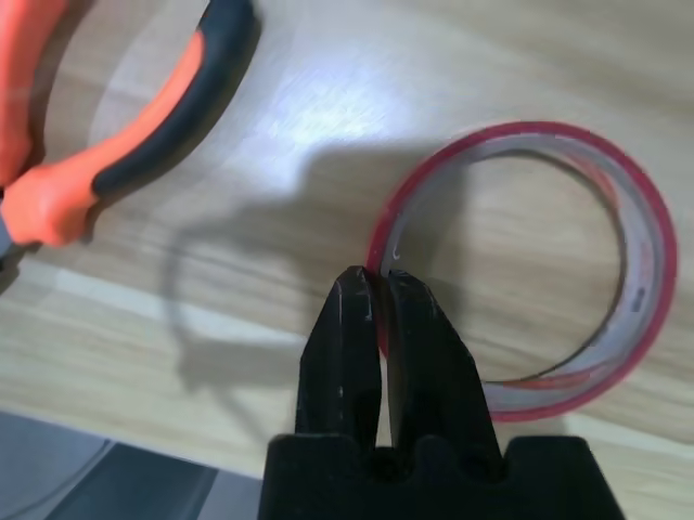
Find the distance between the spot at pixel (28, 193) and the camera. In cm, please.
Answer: 12.4 centimetres
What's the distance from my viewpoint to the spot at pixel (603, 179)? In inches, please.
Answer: 5.2 inches
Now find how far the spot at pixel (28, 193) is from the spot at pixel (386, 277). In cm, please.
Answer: 10.5 centimetres
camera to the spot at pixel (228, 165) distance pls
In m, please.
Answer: 0.132 metres
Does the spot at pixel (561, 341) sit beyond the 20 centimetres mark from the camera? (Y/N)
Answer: N
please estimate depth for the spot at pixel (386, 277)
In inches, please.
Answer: 4.8 inches
